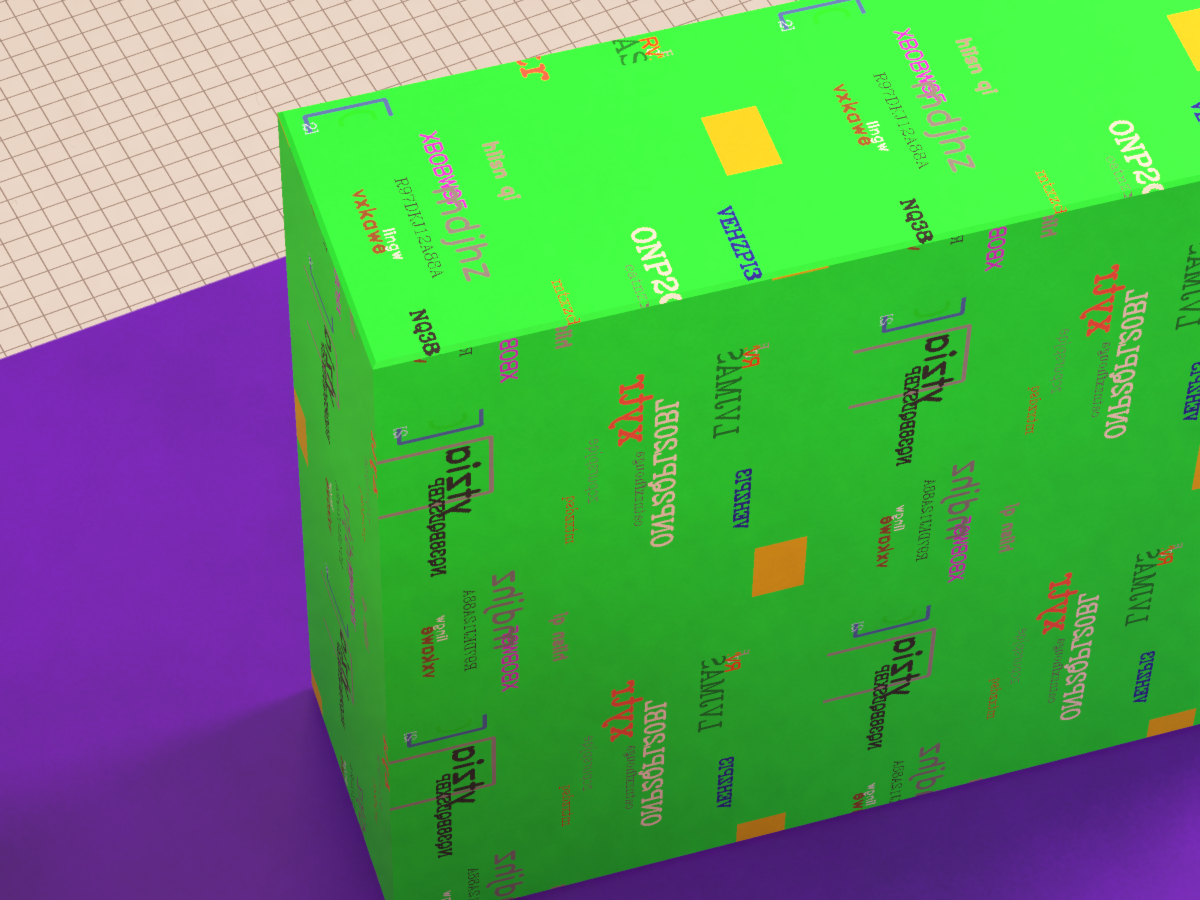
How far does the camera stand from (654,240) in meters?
0.75

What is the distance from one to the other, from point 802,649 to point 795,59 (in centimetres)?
11.7

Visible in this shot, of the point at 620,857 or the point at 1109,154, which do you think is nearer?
the point at 1109,154

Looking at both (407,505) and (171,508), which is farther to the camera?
(171,508)

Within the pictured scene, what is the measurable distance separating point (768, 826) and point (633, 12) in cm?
108.1

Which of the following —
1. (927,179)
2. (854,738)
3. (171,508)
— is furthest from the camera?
(171,508)

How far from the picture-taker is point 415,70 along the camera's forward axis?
189.6cm

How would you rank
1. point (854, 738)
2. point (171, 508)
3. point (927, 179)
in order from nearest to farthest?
point (927, 179), point (854, 738), point (171, 508)

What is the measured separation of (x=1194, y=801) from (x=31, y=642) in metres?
0.23

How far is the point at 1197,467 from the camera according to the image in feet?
2.71

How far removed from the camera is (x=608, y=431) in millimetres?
763

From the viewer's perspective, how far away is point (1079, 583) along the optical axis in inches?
33.13

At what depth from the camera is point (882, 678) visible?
2.773 ft

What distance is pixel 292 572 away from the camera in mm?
914

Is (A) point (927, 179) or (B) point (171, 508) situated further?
(B) point (171, 508)

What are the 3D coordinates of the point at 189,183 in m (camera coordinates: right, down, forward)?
(-0.170, -0.110, 1.853)

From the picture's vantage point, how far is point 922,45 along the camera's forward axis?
78.0cm

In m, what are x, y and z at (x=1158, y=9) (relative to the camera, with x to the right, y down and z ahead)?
(0.098, -0.077, 0.786)

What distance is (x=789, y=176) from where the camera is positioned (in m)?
0.76

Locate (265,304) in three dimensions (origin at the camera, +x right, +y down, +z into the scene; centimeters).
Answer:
(-7.2, -3.1, 96.1)

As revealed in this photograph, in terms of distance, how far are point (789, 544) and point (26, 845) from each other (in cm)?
17.1

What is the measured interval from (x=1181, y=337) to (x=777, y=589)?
0.283 ft

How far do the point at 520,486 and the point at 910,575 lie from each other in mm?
91
